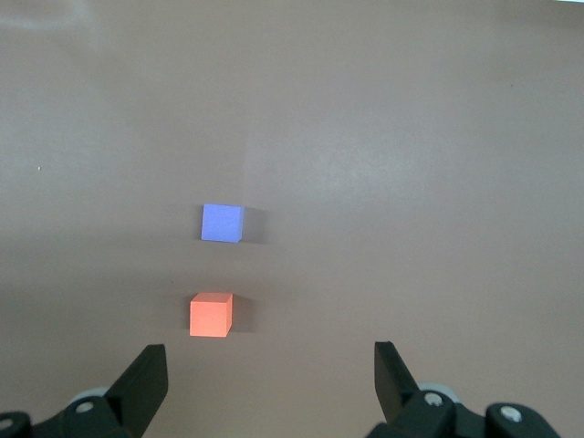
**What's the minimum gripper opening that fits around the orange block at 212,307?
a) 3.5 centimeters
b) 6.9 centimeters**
b) 6.9 centimeters

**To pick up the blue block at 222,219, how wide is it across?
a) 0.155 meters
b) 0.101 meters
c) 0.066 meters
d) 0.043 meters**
c) 0.066 meters

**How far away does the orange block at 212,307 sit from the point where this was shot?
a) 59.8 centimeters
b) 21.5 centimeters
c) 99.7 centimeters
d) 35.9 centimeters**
a) 59.8 centimeters

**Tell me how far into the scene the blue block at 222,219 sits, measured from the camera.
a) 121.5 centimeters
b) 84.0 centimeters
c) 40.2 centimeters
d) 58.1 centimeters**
d) 58.1 centimeters

